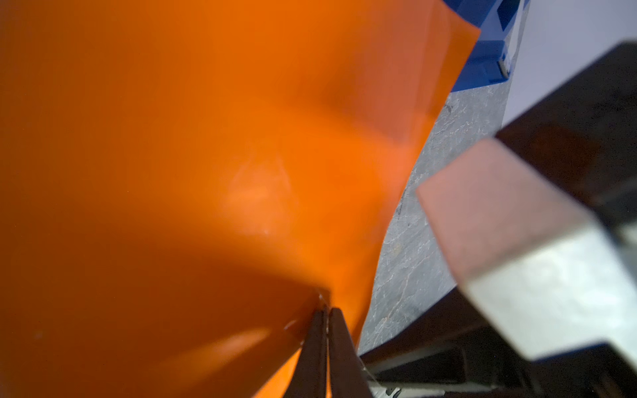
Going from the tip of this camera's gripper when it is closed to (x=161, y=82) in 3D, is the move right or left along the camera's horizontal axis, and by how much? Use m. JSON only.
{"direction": "left", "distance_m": 0.032}

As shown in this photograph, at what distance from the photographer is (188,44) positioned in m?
0.045

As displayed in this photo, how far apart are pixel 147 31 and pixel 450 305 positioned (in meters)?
0.131

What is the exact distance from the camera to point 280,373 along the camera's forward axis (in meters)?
0.088

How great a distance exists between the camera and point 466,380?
0.369 ft

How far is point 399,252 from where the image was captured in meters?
0.297

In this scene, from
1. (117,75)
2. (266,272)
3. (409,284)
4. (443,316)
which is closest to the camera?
(117,75)

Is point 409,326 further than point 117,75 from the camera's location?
Yes

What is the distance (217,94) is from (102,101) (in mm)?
21

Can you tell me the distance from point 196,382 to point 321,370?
4.0 centimetres

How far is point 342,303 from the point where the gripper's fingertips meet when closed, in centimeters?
1.6

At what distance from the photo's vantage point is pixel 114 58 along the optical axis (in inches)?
1.68

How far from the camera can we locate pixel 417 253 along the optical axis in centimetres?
33.7

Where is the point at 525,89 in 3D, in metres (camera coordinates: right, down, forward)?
(0.395, -0.194, 0.437)

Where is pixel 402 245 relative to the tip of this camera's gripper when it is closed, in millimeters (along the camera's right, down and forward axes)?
(106, 10, 203)

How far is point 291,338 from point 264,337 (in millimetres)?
12

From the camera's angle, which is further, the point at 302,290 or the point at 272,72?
the point at 302,290

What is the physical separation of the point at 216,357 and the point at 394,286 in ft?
0.924

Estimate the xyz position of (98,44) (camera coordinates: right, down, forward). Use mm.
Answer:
(-42, -26, 42)

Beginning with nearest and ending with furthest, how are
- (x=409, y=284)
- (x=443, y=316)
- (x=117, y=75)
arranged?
(x=117, y=75)
(x=443, y=316)
(x=409, y=284)

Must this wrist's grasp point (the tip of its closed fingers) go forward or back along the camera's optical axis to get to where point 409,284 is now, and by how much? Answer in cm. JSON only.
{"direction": "forward", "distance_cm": 24.9}

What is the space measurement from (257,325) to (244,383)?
2.0 centimetres

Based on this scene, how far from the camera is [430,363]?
0.120 metres

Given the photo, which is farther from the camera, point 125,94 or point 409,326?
point 409,326

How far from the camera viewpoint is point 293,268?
0.274ft

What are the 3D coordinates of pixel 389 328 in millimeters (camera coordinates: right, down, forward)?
(101, 185, 336)

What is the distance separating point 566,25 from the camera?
396 millimetres
